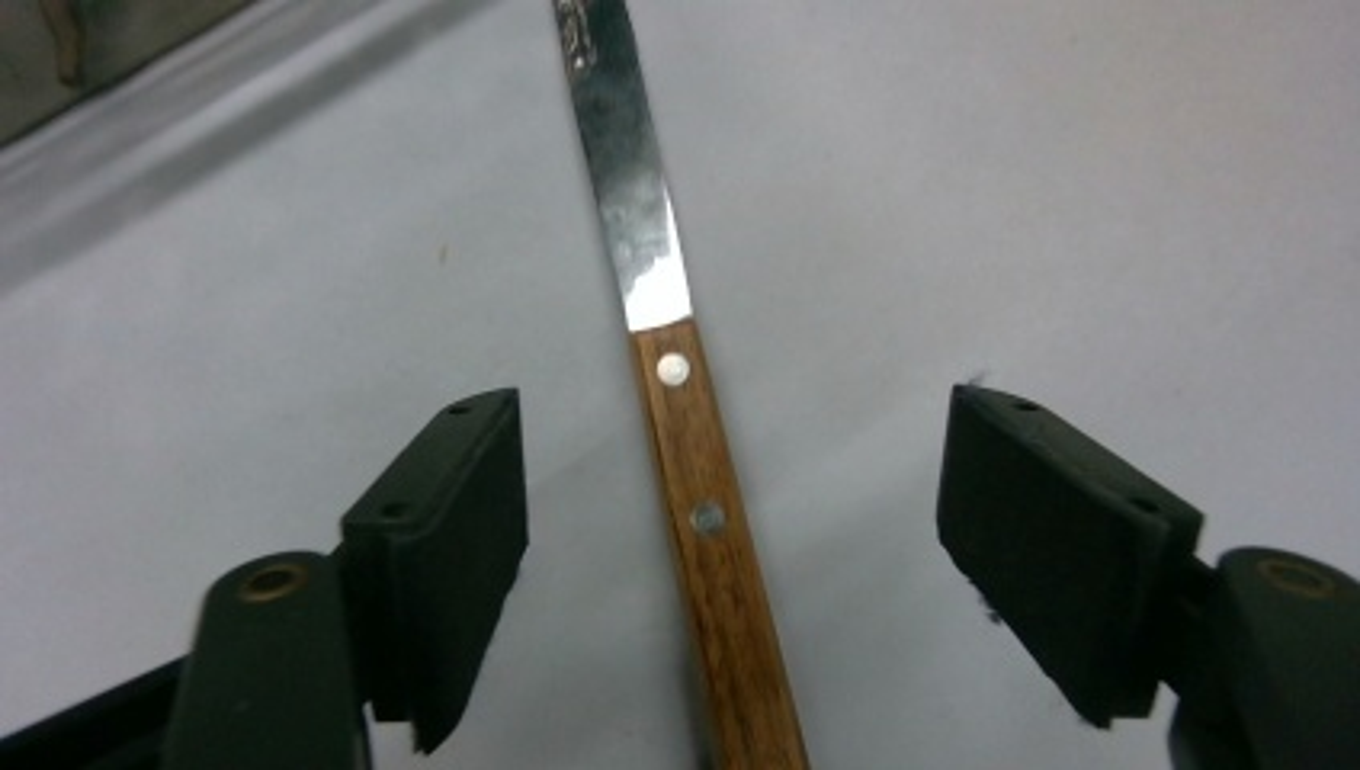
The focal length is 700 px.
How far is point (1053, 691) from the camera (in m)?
0.13
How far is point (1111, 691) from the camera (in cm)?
7.1
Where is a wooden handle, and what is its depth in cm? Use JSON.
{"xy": [748, 694], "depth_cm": 11.8}
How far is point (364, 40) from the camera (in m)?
0.14
